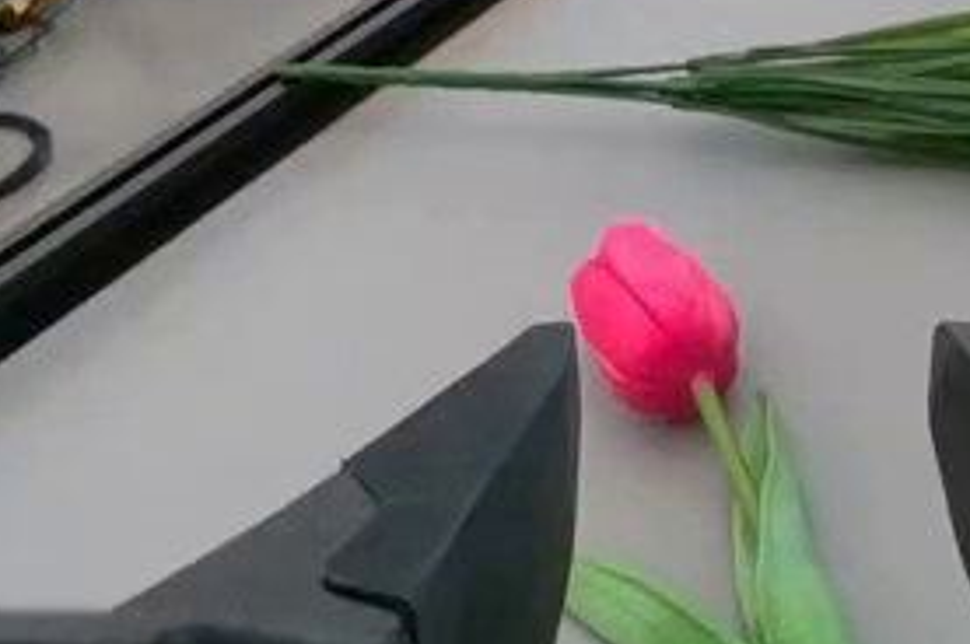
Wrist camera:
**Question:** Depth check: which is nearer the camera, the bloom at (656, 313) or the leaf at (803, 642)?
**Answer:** the leaf

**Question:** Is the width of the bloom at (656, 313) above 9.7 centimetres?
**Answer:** no

